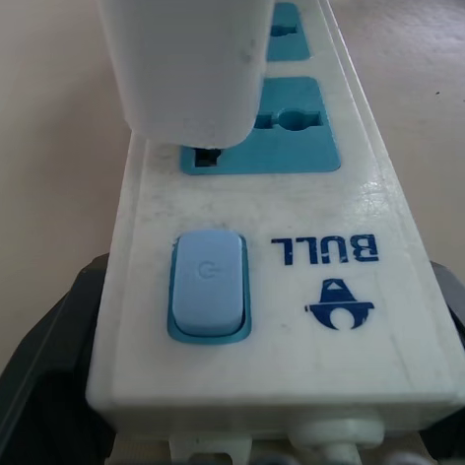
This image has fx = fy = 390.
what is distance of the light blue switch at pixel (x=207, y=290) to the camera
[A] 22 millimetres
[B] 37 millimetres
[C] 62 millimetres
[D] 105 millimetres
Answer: C
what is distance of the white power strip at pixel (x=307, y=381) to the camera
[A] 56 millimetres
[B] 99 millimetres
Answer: A
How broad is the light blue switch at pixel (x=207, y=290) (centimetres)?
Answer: 1.1 centimetres.
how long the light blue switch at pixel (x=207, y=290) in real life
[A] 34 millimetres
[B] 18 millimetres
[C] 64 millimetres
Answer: B
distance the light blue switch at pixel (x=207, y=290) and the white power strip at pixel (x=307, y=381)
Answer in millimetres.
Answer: 20 millimetres.
